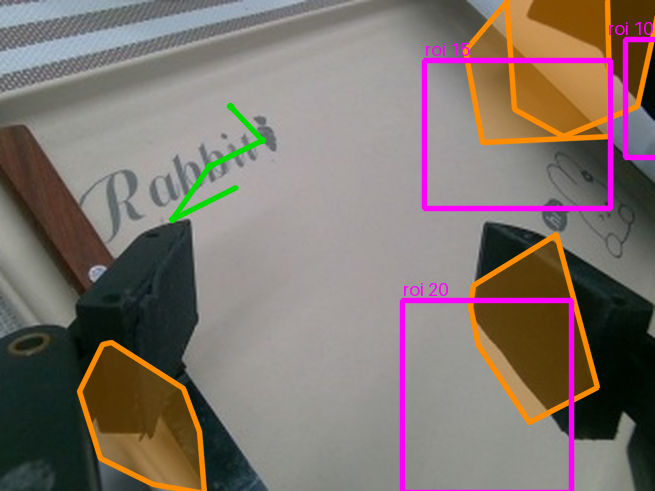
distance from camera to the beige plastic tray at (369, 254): 198 mm
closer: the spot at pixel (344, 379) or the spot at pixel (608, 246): The spot at pixel (344, 379)
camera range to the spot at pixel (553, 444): 194 mm
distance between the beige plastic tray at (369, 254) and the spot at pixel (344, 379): 58 mm
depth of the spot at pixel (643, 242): 325 mm
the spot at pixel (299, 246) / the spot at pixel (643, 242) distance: 271 mm
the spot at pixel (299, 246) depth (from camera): 182 mm
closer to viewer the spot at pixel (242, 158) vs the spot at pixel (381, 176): The spot at pixel (242, 158)
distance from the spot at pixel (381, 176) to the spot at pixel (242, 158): 74 mm
